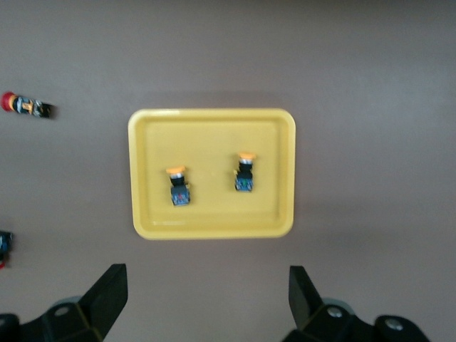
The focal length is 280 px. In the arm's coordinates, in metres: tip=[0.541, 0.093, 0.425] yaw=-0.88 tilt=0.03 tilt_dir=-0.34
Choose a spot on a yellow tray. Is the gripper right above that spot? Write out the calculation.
Yellow tray: pixel (214, 229)
Going straight down, the gripper lands at: (218, 180)
Gap right in the picture ≈ -0.009 m
Gap up in the picture ≈ -0.104 m
Picture right, in the arm's axes = (cos(yaw), sin(yaw)) = (cos(-0.88), sin(-0.88)) = (0.637, -0.771)
Picture up, in the arm's axes = (-sin(yaw), cos(yaw)) = (0.771, 0.637)
Move = gap right × picture right + gap up × picture up = -0.009 × (0.637, -0.771) + (-0.104) × (0.771, 0.637) = (-0.086, -0.059) m
Target = tip + move = (0.541, 0.093) + (-0.086, -0.059) = (0.455, 0.034) m
Length of the move = √((-0.086)² + (-0.059)²) = 0.104 m
Lined up (within 0.02 m)? 0.104 ≥ 0.02, so no
